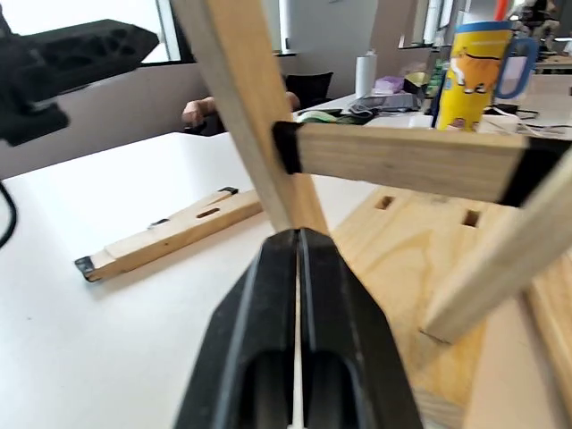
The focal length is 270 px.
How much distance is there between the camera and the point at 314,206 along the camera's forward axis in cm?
15.3

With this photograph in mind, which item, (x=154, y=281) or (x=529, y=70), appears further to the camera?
(x=529, y=70)

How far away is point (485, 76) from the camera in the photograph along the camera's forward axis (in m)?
0.457

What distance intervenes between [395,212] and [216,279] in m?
0.177

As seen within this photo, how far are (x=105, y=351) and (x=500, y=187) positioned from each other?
0.245 m

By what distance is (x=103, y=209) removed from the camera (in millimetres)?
393

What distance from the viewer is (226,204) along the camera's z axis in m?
0.338

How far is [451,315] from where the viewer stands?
0.417ft

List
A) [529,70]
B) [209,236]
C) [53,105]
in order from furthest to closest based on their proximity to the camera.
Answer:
[529,70] → [209,236] → [53,105]

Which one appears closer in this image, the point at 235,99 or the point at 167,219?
the point at 235,99

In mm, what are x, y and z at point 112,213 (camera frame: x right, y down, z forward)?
(-250, -20, 382)

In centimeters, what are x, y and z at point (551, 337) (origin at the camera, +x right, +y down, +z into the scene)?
(14.7, 6.2, 15.1)

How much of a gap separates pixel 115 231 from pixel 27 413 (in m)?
0.218

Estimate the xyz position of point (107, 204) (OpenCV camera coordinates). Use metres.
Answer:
(-0.274, -0.034, 0.408)

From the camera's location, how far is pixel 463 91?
1.575 ft

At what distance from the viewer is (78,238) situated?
1.075 ft

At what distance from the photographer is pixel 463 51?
45.9 centimetres

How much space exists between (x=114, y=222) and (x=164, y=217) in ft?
0.202

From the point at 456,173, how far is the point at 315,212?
7.4 cm

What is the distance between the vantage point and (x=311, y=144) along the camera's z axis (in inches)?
4.64

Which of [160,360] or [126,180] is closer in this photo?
[160,360]

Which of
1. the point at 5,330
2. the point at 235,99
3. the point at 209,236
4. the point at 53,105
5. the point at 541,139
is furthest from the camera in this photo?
the point at 209,236

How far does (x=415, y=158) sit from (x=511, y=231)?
40 millimetres
